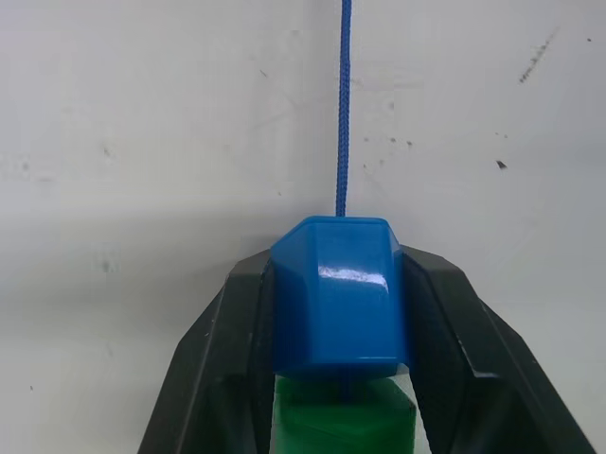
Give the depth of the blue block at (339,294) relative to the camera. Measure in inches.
3.0 inches.
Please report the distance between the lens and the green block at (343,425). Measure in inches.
3.0 inches.
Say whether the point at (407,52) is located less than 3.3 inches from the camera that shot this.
No.
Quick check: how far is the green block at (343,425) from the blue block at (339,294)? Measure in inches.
1.1 inches.
